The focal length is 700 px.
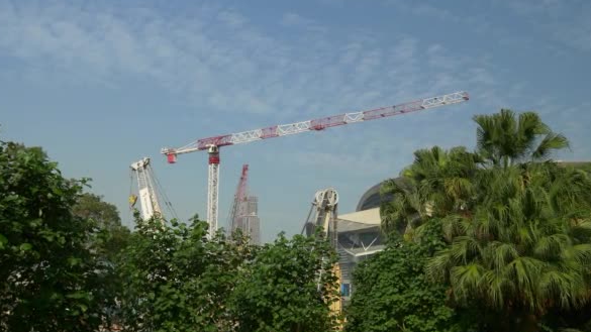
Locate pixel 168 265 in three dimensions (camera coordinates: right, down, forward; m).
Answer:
(-2.44, 1.92, 13.48)

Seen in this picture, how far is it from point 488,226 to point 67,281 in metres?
9.56

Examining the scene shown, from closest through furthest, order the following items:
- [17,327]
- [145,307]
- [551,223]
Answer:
[17,327] → [145,307] → [551,223]

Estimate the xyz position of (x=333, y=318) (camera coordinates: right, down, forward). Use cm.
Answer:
(78, 310, 1429)

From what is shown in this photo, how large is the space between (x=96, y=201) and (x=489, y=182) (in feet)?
121

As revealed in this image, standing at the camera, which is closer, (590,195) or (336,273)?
(336,273)

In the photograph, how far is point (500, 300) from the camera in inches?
586

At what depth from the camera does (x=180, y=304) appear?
12.9 metres

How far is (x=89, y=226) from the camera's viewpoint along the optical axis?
10862mm

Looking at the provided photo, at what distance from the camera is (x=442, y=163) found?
20650 millimetres

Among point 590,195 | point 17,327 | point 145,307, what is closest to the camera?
point 17,327

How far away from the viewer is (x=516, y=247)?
15472mm

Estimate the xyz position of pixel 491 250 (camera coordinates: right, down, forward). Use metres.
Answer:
(4.29, 1.86, 15.35)

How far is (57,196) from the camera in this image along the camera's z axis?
10.2m

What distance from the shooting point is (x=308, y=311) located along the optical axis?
44.4ft

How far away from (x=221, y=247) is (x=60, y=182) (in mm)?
4540

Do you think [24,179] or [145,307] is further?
[145,307]

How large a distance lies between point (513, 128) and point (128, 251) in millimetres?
10795

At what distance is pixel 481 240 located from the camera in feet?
52.4

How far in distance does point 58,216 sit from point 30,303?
4.55 ft

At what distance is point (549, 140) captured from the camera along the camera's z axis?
18.5 meters

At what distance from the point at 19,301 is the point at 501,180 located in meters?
11.4

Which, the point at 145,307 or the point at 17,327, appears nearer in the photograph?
the point at 17,327
